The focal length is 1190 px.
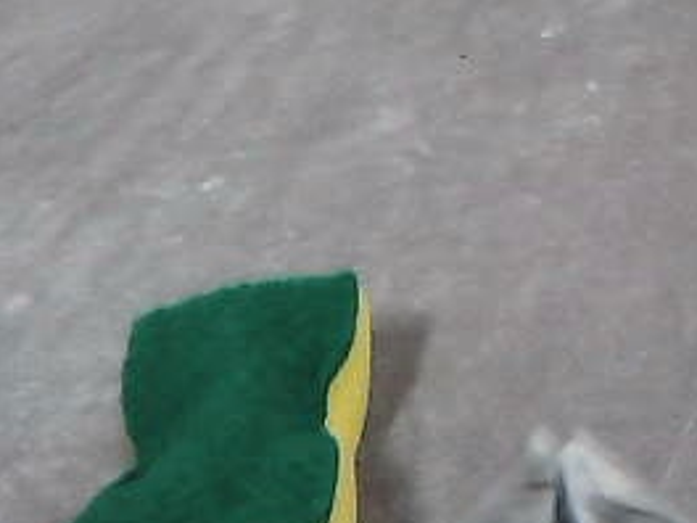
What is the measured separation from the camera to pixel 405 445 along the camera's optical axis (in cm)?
32.8

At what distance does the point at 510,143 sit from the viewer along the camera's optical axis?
0.445 m

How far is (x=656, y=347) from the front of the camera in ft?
1.065

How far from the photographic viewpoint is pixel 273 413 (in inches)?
12.32

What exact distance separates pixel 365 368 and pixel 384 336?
3.3 centimetres

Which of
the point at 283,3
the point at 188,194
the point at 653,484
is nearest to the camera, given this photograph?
the point at 653,484

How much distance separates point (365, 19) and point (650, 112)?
202 millimetres

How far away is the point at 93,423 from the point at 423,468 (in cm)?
11.7

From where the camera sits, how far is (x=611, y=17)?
0.512 m

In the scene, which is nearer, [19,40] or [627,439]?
[627,439]

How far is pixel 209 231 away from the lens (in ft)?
1.523

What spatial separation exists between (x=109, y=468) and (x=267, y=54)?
0.284 m

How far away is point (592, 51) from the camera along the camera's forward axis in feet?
1.609

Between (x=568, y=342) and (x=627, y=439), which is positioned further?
(x=568, y=342)

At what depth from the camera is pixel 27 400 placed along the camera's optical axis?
40.9cm

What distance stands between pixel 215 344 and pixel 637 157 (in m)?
0.166

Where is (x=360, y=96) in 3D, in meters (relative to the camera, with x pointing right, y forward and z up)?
(0.005, 0.522, 0.072)

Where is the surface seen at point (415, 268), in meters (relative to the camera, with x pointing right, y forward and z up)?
(0.022, 0.398, -0.002)

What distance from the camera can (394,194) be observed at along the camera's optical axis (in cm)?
44.3

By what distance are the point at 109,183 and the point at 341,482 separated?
26.9 centimetres

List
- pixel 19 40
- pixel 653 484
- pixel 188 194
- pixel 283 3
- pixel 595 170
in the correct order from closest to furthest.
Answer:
1. pixel 653 484
2. pixel 595 170
3. pixel 188 194
4. pixel 283 3
5. pixel 19 40

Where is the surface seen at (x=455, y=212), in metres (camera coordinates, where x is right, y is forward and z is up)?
(0.037, 0.418, 0.017)
